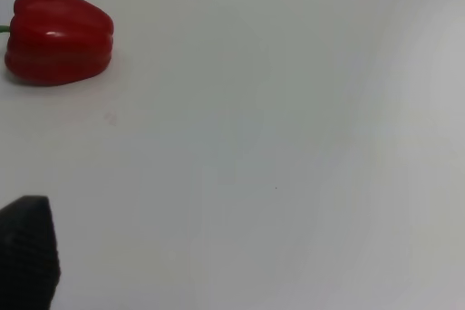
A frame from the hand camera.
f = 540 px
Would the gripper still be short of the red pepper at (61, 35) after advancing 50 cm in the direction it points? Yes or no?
No.
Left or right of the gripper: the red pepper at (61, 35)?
left
